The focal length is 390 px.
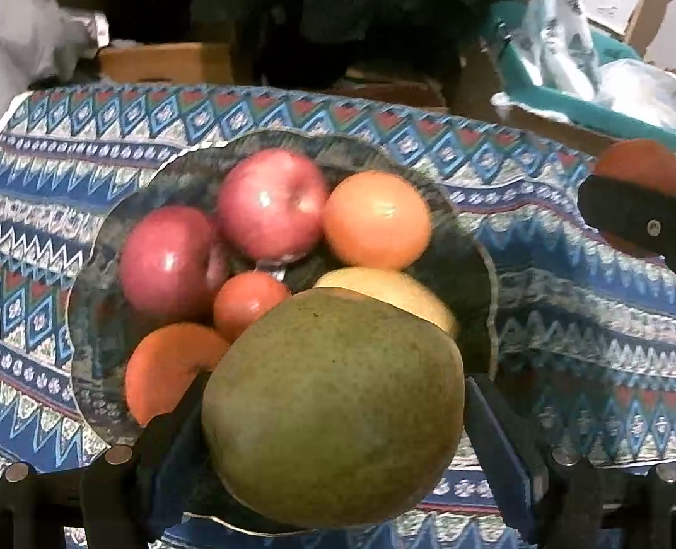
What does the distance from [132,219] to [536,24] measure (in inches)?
22.43

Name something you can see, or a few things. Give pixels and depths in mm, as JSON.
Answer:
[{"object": "dark fruit bowl", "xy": [90, 302], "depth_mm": 201}, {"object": "large green mango", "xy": [336, 410], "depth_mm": 79}]

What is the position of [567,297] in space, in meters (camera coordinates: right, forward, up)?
(0.156, 0.230, -0.016)

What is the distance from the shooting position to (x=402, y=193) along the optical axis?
0.705ft

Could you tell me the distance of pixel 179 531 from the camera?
0.165 metres

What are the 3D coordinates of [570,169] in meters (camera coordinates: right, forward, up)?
(0.207, 0.292, 0.093)

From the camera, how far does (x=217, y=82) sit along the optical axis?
692 millimetres

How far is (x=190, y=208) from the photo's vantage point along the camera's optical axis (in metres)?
0.211

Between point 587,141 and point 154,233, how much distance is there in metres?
0.565

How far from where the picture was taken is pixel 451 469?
196 millimetres

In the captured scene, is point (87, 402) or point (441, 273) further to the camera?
point (441, 273)

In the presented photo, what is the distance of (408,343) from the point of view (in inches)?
3.54

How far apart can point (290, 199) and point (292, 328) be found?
0.138 m

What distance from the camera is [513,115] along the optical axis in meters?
0.455

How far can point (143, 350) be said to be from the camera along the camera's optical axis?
0.570ft

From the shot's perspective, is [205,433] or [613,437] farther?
[613,437]

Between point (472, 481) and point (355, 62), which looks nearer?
point (472, 481)

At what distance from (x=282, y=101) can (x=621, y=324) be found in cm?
33.4
